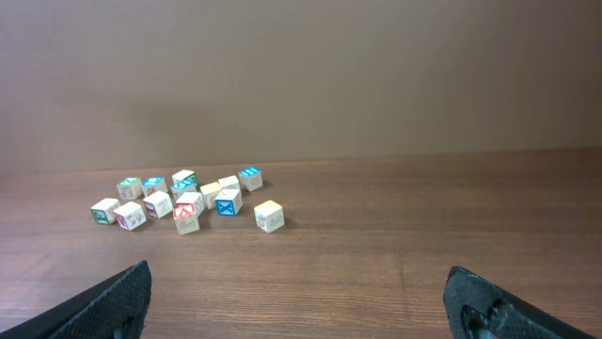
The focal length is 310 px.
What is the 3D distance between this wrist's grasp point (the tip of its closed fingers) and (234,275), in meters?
0.282

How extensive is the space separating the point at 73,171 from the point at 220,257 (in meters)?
0.538

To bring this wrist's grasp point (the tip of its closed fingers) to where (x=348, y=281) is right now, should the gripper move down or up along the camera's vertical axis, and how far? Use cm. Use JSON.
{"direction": "down", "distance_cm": 8.7}

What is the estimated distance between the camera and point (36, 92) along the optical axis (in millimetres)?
629

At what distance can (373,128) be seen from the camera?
0.595m

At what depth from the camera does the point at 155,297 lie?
1.093 ft

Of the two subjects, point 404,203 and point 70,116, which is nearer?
point 404,203

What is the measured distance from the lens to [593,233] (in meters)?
0.363

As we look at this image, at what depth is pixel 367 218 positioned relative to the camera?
42.8 cm

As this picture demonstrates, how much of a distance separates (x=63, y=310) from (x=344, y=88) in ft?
1.799

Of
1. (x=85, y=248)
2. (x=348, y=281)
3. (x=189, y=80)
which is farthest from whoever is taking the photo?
(x=189, y=80)

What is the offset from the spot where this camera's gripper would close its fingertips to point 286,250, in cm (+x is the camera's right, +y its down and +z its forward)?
(-1.5, 6.9, 28.8)

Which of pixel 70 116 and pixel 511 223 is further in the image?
pixel 70 116

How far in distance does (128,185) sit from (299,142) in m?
0.326

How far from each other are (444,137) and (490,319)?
57.7cm

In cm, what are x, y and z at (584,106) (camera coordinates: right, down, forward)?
(51.0, -10.9, 53.9)

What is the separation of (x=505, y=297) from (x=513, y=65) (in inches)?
23.16

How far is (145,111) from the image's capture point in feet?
2.046

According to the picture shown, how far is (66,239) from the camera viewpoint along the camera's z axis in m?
0.452

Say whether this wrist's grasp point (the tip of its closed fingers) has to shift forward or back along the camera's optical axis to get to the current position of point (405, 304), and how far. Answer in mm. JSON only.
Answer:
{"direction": "forward", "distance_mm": 201}

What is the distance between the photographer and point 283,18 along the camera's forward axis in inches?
20.52

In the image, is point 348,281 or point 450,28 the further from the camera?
point 450,28

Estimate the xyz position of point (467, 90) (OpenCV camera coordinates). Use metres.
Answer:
(0.305, -0.139, 0.546)

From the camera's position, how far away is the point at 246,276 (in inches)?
13.72

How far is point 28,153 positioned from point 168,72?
42.0 cm

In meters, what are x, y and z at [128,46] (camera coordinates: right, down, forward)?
(-0.318, -0.228, 0.567)

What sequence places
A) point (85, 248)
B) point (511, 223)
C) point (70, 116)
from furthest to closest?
point (70, 116)
point (85, 248)
point (511, 223)
